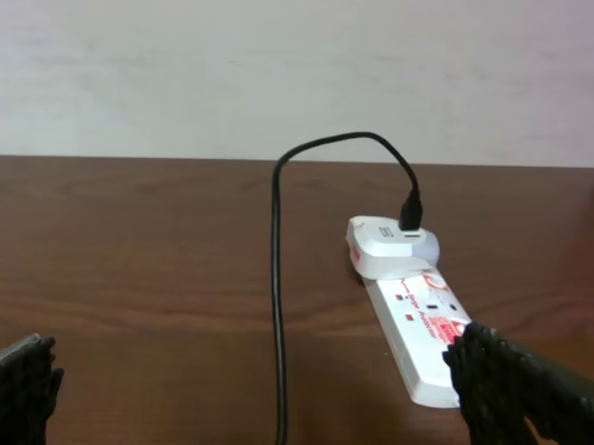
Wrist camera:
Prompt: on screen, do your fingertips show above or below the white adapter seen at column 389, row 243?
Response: below

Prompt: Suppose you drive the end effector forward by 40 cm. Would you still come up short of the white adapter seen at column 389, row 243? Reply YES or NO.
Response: NO

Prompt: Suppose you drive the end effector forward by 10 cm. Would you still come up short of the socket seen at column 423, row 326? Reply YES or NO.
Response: YES

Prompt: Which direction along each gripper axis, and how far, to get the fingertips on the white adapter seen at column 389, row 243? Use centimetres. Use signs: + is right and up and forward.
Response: [11.8, -8.1, 22.1]

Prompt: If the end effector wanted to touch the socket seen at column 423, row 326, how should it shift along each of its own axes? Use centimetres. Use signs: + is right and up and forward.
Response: [13.2, -12.1, 16.6]

